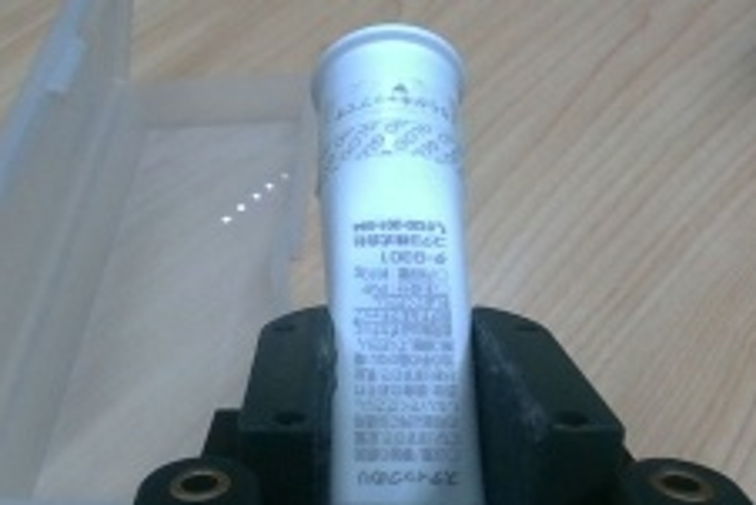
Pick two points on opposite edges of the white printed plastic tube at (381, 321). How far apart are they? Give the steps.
True span ≈ 1.9 cm
Edge pixels: (332, 323), (469, 319)
Span in pixels = √((469 - 332)² + (323 - 319)²) = 137 px
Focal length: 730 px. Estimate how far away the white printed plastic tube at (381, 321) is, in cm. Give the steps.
Depth = focal length × true span / span in pixels = 730 × 1.9 / 137 = 10.1 cm
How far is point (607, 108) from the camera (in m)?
0.27
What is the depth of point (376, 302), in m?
0.10
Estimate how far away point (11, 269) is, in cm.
16.9
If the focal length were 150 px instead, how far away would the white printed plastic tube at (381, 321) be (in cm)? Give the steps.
Depth = focal length × true span / span in pixels = 150 × 1.9 / 137 = 2.1 cm
